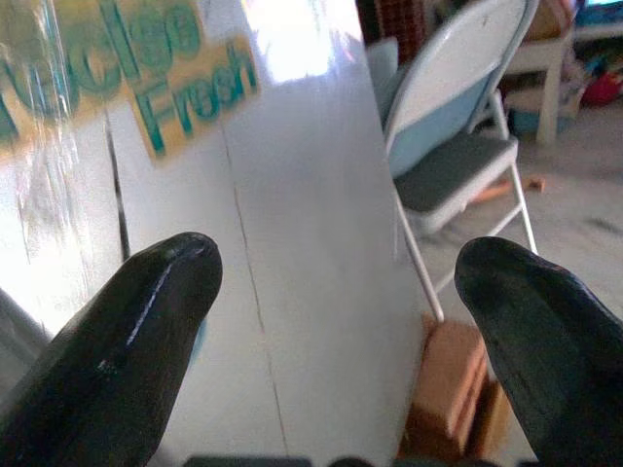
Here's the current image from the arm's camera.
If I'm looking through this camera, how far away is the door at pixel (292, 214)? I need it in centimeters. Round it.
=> 35 centimeters.
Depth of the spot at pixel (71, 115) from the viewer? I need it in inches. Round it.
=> 7 inches.
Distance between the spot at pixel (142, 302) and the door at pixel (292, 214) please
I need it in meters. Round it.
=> 0.28 meters.
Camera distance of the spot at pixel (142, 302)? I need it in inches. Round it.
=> 3 inches.
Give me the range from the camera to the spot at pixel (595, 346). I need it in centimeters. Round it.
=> 6 centimeters.
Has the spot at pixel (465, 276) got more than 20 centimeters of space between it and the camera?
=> Nope.
